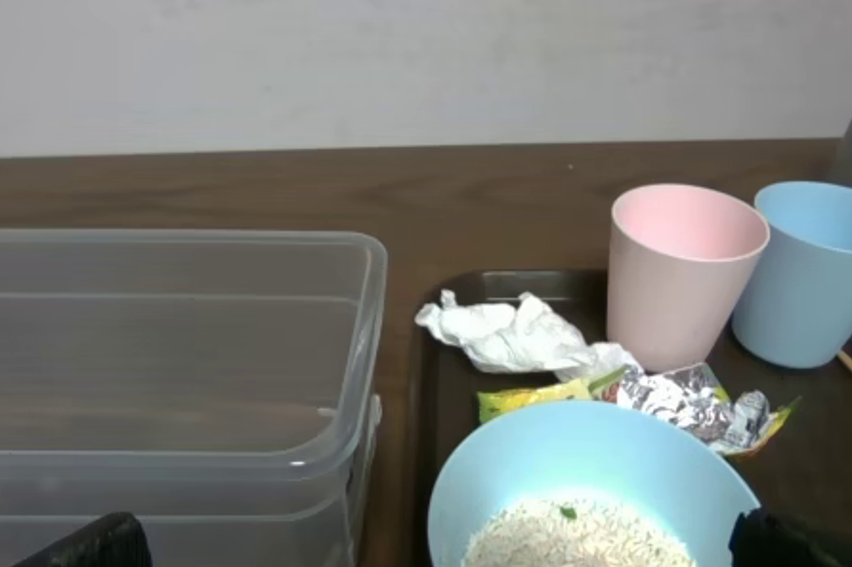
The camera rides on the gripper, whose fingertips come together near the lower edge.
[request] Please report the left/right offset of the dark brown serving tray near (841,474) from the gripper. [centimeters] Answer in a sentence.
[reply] The side-to-side move that centers the gripper on the dark brown serving tray is 18.8 centimetres to the right.
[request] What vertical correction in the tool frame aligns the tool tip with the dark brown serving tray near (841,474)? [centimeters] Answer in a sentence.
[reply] The up/down offset of the dark brown serving tray near (841,474) from the tool axis, in gripper coordinates, is 11.9 centimetres down.
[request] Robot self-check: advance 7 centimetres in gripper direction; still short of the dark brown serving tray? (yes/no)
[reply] Yes
